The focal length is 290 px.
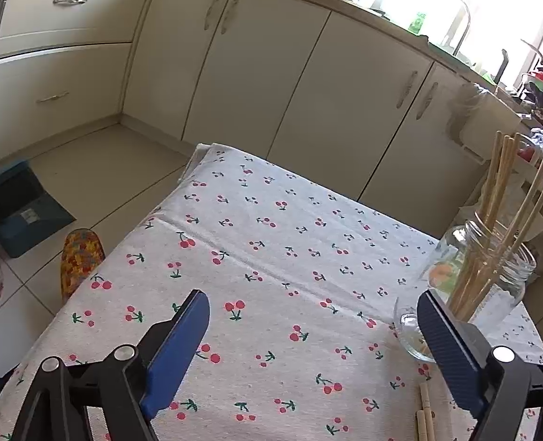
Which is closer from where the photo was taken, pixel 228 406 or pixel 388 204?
pixel 228 406

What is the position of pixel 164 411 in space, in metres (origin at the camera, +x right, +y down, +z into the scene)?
(-0.058, 0.096, 0.119)

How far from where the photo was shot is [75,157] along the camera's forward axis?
92.8cm

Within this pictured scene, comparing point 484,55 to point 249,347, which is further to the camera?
point 484,55

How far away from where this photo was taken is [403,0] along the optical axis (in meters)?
1.089

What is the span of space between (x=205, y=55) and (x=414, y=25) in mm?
1020

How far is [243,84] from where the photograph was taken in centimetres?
97.0

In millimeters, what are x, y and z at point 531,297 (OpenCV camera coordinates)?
(947, 300, 733)

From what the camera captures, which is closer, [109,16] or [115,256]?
[115,256]

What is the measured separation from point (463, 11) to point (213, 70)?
130.3 centimetres

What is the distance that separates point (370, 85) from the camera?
2.757ft

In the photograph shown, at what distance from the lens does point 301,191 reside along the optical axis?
362 mm

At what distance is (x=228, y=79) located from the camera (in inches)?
38.43

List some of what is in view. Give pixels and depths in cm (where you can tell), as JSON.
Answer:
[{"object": "cherry-print cloth", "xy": [265, 238], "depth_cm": 26.6}, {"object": "glass jar", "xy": [479, 280]}]

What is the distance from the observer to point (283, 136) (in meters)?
1.023

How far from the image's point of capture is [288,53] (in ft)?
2.860

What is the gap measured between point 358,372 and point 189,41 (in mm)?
1159

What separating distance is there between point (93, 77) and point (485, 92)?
137.3 cm
